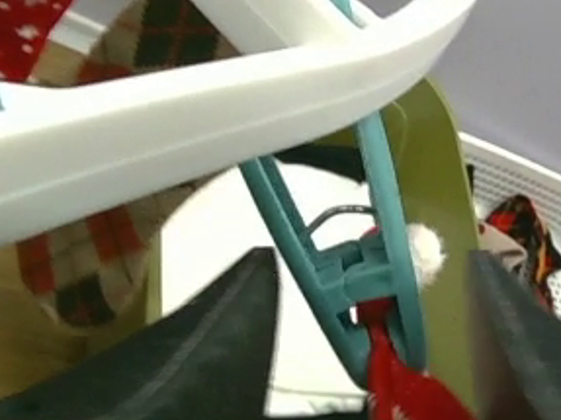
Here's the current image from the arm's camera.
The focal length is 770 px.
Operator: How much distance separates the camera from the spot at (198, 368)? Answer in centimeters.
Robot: About 9.4 centimeters.
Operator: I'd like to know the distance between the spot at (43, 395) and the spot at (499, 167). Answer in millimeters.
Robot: About 796 millimeters.
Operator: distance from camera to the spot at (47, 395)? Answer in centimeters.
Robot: About 8.7 centimeters.
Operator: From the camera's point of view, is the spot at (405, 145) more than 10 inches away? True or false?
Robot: True.
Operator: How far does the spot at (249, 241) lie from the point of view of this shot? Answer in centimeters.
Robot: About 60.7 centimeters.
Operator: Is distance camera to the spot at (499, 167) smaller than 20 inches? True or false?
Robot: False.
